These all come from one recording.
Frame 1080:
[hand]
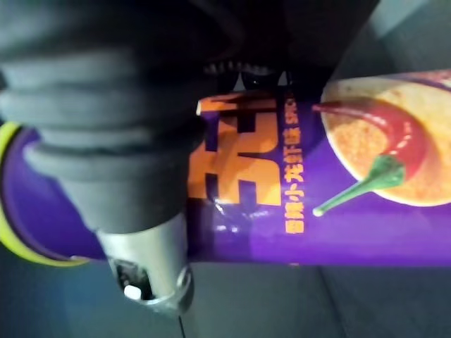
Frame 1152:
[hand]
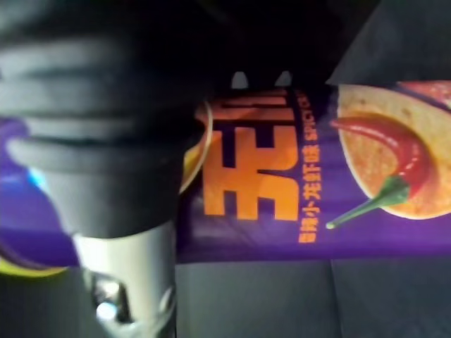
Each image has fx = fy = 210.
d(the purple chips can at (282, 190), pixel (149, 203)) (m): 0.045
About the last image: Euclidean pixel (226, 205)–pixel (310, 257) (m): 0.040
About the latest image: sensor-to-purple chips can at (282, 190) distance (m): 0.076
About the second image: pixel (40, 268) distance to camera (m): 0.093
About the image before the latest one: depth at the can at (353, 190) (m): 0.070
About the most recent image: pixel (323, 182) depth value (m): 0.070
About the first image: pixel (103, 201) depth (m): 0.060
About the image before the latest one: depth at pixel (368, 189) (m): 0.069
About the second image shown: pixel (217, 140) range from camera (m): 0.078
